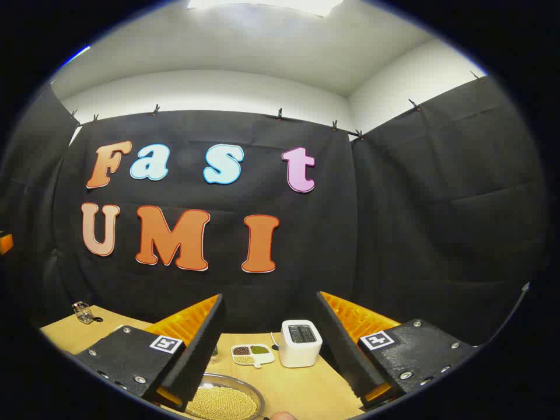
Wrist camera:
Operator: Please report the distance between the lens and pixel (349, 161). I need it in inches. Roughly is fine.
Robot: The camera is 43 inches from pixel (349, 161).
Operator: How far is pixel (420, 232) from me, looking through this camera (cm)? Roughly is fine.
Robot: About 66 centimetres.
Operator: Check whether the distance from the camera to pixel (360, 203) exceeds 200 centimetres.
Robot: No
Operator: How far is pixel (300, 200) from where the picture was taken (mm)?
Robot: The camera is 967 millimetres from pixel (300, 200).
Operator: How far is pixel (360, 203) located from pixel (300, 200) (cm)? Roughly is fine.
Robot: Roughly 39 centimetres.
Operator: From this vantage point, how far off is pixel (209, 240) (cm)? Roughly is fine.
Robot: Depth: 78 centimetres.
